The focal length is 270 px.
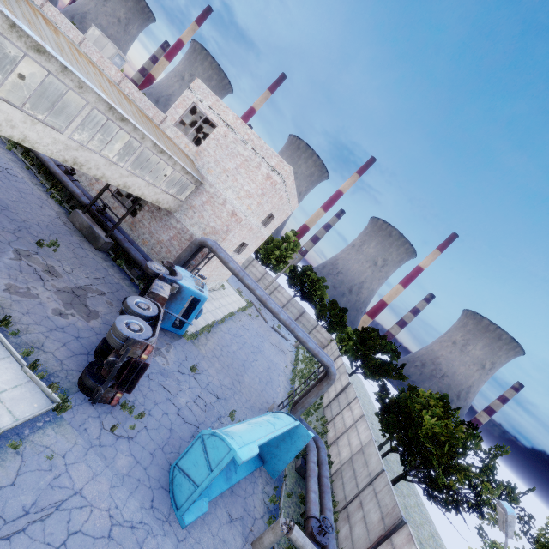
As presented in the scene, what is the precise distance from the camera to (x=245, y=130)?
62.7 ft

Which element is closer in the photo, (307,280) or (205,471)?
(205,471)

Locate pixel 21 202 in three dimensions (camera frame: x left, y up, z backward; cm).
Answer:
(1375, 393, -1489)

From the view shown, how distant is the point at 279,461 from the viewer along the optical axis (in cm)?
1312

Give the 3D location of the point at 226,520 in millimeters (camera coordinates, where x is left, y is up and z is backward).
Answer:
(1682, -8680, -9695)

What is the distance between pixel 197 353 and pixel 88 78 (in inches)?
542

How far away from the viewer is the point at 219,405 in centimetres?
1437

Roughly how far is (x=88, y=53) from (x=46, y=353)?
23.1 metres

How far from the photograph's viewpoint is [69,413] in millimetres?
8445

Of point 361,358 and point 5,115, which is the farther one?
point 361,358

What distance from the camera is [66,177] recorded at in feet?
61.3

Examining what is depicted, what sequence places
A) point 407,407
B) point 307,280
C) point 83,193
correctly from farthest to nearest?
point 307,280, point 407,407, point 83,193

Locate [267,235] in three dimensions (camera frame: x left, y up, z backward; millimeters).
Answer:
(761, 4075, -28656)

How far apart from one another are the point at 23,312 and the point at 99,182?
13.8 metres

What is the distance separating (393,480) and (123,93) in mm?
26794

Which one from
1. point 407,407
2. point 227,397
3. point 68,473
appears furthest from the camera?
point 407,407

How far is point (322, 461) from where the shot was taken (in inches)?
613

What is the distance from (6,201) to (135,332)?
38.0ft

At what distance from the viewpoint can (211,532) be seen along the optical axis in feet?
29.3

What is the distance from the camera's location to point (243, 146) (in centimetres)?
1914

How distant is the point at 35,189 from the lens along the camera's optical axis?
56.0 feet

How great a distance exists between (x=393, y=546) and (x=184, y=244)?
63.2 ft
